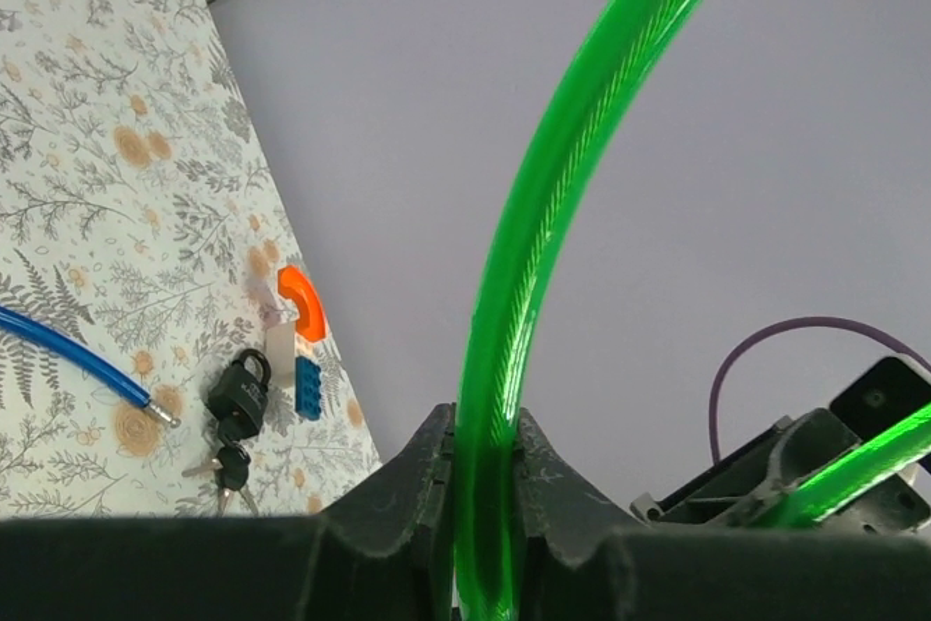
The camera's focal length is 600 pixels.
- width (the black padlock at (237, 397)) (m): 0.054
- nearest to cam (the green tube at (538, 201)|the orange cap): green tube
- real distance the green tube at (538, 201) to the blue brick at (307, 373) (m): 0.577
